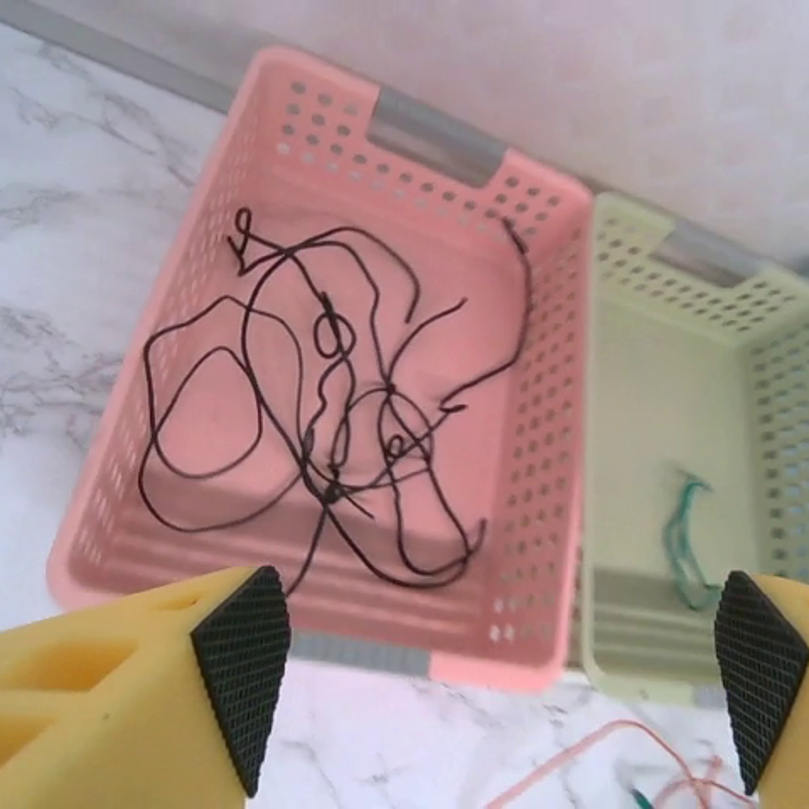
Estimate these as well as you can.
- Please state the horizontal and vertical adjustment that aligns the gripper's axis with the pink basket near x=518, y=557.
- Right by 0.006 m / down by 0.173 m
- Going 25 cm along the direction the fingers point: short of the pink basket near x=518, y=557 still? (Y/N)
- N
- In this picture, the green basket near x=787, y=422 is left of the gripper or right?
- Right
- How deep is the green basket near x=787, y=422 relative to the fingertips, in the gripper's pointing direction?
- 0.350 m
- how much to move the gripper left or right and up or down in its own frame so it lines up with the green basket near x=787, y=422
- Right by 0.206 m / down by 0.176 m
